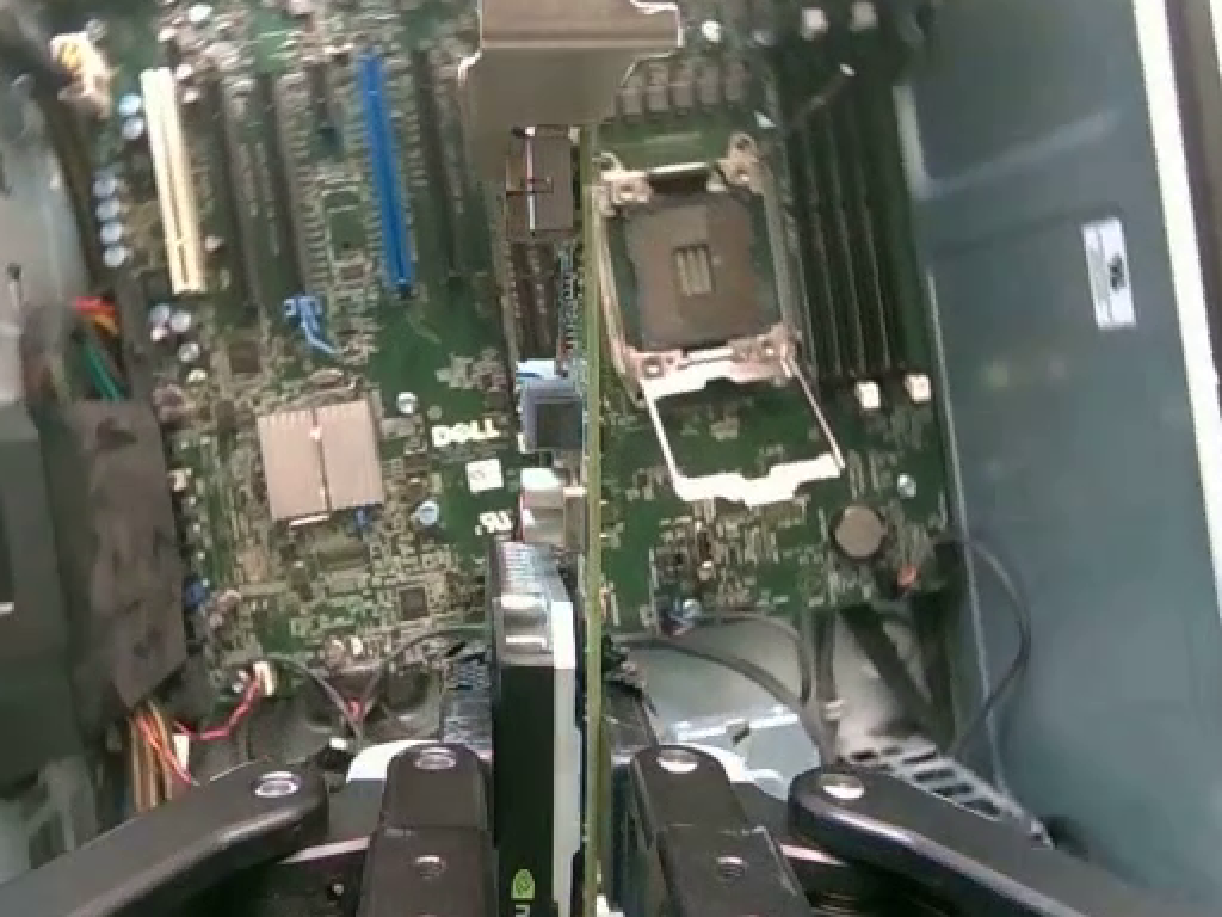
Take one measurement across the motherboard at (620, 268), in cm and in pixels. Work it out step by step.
Real size ≈ 30.9 cm
Opposite edges: (136, 325), (908, 235)
Size in the image = sqrt((908 - 136)^2 + (325 - 235)^2) = 777 px
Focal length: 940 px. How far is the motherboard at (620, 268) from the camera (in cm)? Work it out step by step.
Distance from the camera = focal length * real size / size in the image = 940 * 30.9 / 777 = 37.4 cm
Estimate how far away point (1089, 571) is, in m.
0.297
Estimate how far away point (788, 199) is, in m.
0.378
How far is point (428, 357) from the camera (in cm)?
37.4
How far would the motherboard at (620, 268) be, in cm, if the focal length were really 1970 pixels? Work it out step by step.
Distance from the camera = focal length * real size / size in the image = 1970 * 30.9 / 777 = 78.3 cm
